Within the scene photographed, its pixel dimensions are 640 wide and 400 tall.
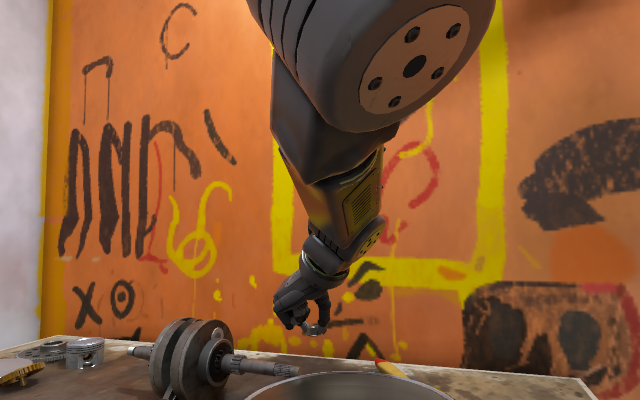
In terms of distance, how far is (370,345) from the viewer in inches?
25.94

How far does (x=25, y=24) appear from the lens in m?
0.914

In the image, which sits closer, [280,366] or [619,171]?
[280,366]

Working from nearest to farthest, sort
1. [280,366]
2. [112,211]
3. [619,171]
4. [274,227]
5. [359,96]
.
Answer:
[359,96], [280,366], [619,171], [274,227], [112,211]

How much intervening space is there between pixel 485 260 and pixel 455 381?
18.7cm

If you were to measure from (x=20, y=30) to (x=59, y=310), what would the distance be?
0.656m

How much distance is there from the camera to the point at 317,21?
0.149 meters

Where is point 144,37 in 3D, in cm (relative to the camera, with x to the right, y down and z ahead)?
(-39.5, -36.6, 87.4)

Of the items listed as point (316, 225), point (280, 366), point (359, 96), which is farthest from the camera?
point (280, 366)

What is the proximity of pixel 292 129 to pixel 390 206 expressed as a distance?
1.495ft

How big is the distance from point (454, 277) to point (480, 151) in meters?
0.207

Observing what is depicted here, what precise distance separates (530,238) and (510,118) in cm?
19.0

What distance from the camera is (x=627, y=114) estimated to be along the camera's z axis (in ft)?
1.852

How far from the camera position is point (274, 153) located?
0.746 meters

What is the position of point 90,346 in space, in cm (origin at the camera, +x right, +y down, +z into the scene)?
(-37.8, 24.2, 64.0)

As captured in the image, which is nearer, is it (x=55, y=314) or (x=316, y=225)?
(x=316, y=225)

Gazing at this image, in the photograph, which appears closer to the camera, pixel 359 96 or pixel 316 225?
pixel 359 96

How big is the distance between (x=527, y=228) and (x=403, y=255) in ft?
0.634

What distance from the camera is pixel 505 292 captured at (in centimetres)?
59.8

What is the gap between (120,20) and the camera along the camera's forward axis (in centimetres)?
90.2

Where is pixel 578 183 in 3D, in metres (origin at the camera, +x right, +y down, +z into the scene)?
(0.385, -0.025, 0.578)

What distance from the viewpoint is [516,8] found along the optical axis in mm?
625

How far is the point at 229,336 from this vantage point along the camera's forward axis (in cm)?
53.3
